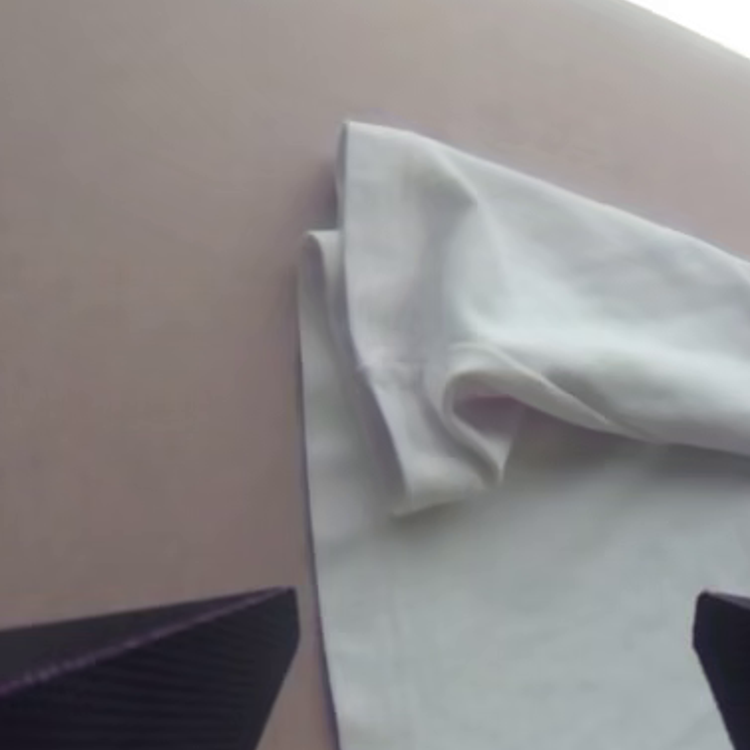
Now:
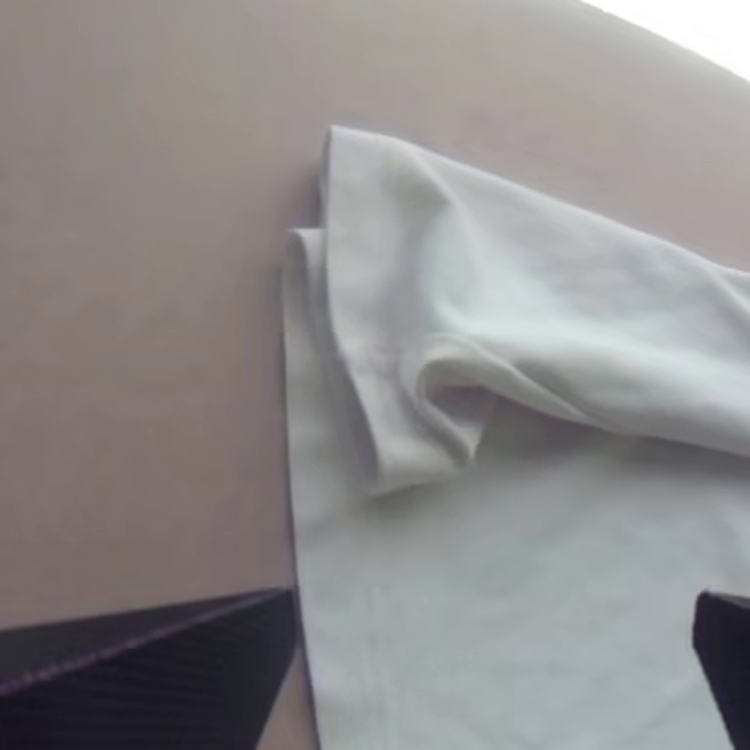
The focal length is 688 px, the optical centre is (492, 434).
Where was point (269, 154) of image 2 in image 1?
[281, 151]
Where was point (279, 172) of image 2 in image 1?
[292, 170]
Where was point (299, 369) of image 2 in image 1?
[317, 381]
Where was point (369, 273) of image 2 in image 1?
[389, 278]
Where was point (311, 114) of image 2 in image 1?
[324, 109]
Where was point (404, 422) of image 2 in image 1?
[430, 437]
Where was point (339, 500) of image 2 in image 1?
[362, 519]
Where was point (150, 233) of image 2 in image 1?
[156, 238]
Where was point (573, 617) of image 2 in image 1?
[604, 634]
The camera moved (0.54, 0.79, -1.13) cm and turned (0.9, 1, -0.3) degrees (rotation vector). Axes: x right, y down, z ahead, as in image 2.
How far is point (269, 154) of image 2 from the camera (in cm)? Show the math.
In image 1: (281, 151)
Lens distortion: too large to triangulate
Estimated depth ≈ 24.0 cm
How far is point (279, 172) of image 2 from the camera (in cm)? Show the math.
In image 1: (292, 170)
Lens distortion: too large to triangulate
Estimated depth ≈ 24.0 cm
